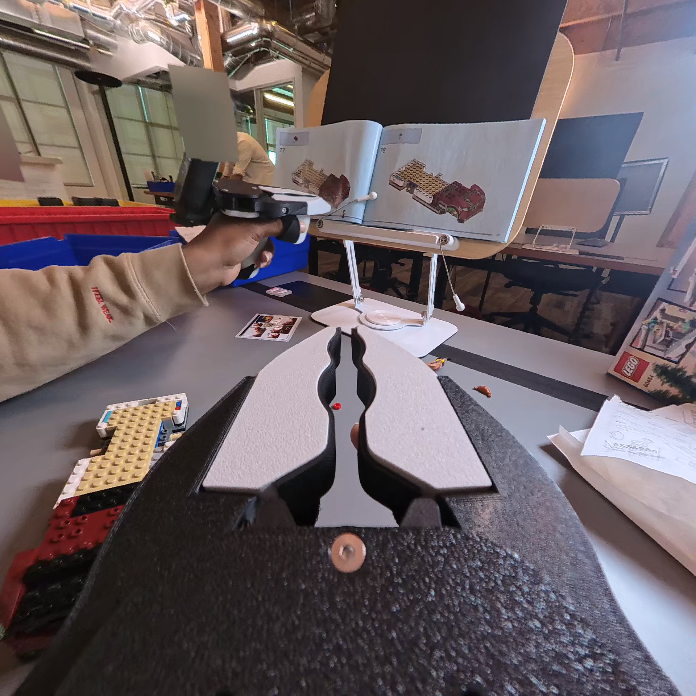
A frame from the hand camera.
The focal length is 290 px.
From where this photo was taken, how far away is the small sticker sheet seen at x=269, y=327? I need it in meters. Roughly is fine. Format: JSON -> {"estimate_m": 0.48}
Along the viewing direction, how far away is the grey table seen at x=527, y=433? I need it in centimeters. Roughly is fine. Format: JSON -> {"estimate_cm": 29}
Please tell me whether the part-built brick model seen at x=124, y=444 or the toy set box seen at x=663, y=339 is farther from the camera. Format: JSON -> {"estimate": "toy set box"}
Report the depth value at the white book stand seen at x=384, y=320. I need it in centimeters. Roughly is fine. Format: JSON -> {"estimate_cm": 50}
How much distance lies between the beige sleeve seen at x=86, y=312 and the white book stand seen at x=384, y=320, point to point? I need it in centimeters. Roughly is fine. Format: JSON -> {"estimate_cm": 39}
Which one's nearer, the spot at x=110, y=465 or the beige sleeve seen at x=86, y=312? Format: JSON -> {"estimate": "spot at x=110, y=465"}
